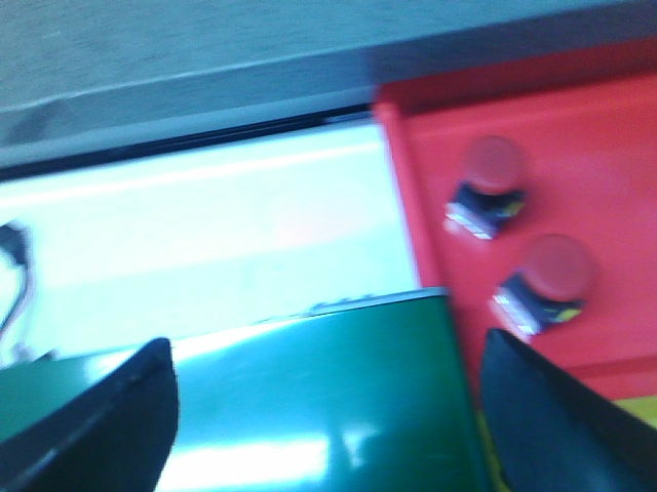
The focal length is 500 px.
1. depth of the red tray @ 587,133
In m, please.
0.383 m
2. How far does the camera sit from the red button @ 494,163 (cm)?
30.0 cm
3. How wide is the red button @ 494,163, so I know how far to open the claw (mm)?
34 mm
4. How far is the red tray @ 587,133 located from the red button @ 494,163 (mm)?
132 mm
